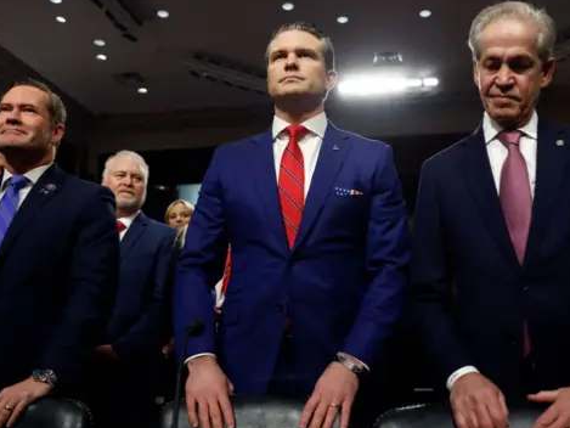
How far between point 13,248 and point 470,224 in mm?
1147

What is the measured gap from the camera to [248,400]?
1.19m

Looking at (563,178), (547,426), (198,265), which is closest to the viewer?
(547,426)

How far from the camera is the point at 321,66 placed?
176 centimetres

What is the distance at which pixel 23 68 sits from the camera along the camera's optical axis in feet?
22.5

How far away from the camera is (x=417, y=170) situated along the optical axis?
768 cm

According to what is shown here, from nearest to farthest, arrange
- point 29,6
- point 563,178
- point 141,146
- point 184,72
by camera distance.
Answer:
point 563,178 → point 29,6 → point 184,72 → point 141,146

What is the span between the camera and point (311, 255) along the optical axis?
1565 mm

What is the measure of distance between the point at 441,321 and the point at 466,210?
23 cm

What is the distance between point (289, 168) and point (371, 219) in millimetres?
235

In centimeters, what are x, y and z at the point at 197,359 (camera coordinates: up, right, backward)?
(-31, -18, -146)

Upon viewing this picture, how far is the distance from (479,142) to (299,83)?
47 centimetres

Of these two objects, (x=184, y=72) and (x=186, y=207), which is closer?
(x=186, y=207)

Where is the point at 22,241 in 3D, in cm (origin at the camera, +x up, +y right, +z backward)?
(-7, -68, -179)

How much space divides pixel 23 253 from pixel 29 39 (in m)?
5.10

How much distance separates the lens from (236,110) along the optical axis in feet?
26.3

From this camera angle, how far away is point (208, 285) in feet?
5.38

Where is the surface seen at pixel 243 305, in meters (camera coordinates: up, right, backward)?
(-0.21, -0.09, -1.57)

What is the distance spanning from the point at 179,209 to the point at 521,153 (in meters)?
2.90

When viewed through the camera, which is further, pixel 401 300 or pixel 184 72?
pixel 184 72

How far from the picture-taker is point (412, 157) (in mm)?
7744

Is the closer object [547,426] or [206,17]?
[547,426]

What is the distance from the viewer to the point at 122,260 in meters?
2.82
